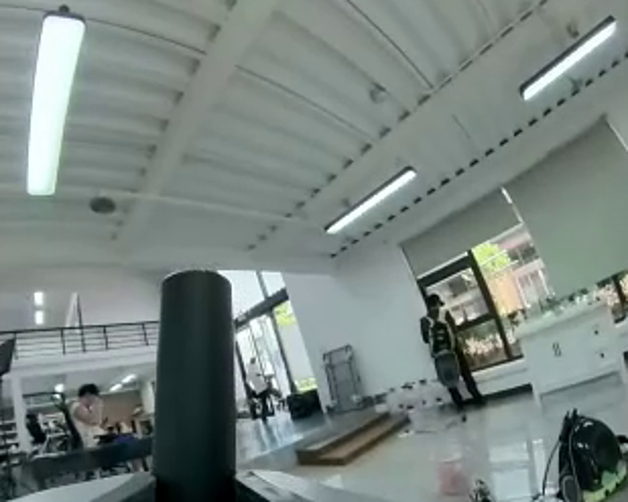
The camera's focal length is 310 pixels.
From the camera's viewpoint, the closer of the point at x=442, y=159 and the point at x=163, y=208 is the point at x=163, y=208.
The distance separating the point at x=100, y=94 and the point at x=442, y=159 is roughly 3.79 meters.
The estimated depth of the point at x=405, y=179 from the camera is 3.40 meters.
